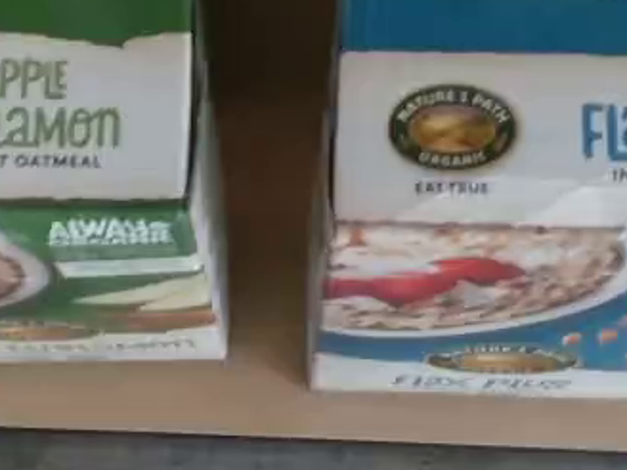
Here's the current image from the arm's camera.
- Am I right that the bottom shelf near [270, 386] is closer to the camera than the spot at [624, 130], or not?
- No
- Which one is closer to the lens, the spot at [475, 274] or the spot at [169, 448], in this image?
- The spot at [475, 274]
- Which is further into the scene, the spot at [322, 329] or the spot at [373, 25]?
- The spot at [322, 329]
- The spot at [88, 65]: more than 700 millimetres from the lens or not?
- No
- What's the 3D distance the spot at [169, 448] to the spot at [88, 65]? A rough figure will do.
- 292 millimetres
